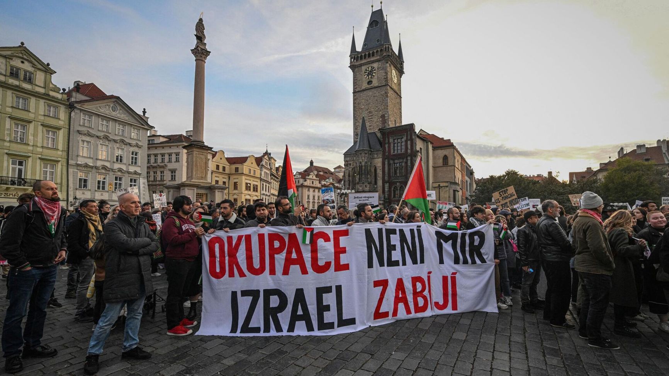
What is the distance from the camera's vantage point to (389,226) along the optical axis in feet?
18.5

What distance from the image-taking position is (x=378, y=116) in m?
61.5

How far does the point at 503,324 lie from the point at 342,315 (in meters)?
2.78

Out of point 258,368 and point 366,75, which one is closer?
point 258,368

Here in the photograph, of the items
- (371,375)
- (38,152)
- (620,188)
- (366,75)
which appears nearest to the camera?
(371,375)

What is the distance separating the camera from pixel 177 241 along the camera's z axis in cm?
457

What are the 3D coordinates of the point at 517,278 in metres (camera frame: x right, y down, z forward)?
(4.73, 2.34, 7.93)

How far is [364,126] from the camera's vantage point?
197 feet

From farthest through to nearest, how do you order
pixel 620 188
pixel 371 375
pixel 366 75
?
pixel 366 75, pixel 620 188, pixel 371 375

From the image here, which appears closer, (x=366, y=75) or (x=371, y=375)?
(x=371, y=375)

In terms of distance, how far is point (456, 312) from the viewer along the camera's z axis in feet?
18.9

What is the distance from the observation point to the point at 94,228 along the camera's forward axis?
5.80 m

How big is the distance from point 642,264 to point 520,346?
3665 mm

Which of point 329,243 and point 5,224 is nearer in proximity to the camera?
point 5,224

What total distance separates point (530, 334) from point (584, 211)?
82.8 inches

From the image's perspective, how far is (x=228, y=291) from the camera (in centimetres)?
486

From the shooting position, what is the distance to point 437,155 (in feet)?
201

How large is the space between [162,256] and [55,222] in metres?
1.87

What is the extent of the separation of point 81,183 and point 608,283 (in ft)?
149

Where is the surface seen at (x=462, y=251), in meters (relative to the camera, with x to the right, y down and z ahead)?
(2.51, 1.25, 6.03)

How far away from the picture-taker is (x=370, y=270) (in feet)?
17.4

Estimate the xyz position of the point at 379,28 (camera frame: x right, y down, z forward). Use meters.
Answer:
(9.82, -35.11, 67.44)

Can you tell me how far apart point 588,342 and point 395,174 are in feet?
167
